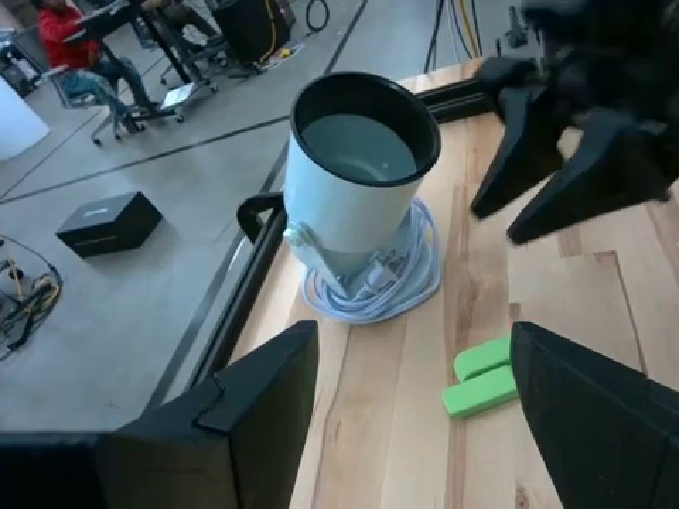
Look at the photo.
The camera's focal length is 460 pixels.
### Which of the spot at pixel (17, 313) or the spot at pixel (374, 26) is the shorter distance from the camera?
spot at pixel (17, 313)

### The spot at pixel (327, 300) vs the spot at pixel (364, 45): is the first one farther from the camera? (Y/N)
N

### Estimate the distance that separates the spot at pixel (364, 45) and the spot at pixel (17, 313). Report lengths in cm. Just the number.
304

### What's the distance from my viewpoint to the spot at pixel (385, 24) in cm? Just the number.
389

### Estimate depth: the spot at pixel (201, 334). Report lengths in cm. Just the number.
198

### What distance is the spot at pixel (577, 69) from the camera at in cm? Just the number.
24

### Straight-line distance, the spot at pixel (374, 26) to the spot at pixel (327, 300) in cm? Just the number.
410

